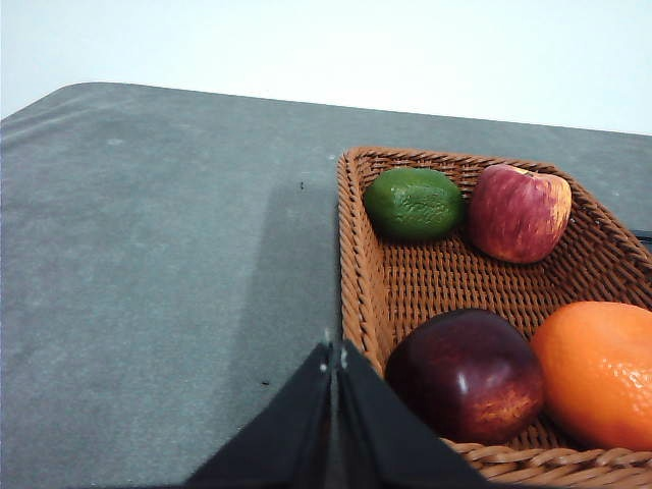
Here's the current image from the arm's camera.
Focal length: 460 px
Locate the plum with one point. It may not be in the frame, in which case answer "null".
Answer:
<463, 371>
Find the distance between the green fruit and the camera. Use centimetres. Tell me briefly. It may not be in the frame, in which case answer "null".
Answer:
Roughly 34 centimetres.
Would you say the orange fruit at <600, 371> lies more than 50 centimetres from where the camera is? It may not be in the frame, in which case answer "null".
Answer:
no
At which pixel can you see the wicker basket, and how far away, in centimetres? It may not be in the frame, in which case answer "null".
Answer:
<359, 269>, 25 centimetres
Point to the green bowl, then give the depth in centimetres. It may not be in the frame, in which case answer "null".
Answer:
null
